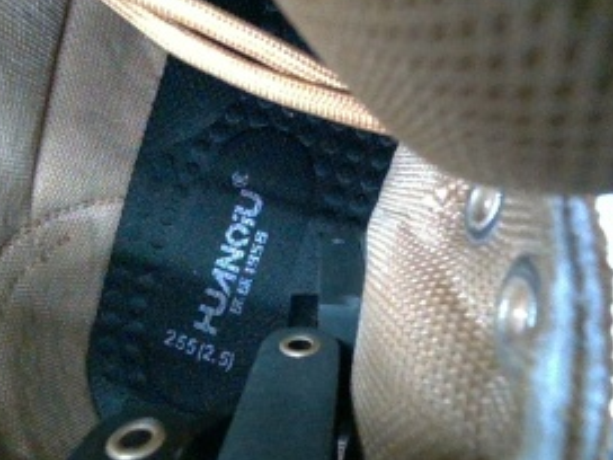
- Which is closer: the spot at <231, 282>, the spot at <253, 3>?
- The spot at <253, 3>
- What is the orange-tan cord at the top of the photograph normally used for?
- Fastening a shoe
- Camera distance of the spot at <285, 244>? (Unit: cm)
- Roughly 14 centimeters
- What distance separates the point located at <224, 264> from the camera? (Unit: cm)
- Roughly 14 centimeters
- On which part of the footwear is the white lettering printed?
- Insole
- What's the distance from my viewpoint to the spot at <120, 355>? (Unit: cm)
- Roughly 14 centimeters
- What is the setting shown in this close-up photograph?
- The inside of a shoe
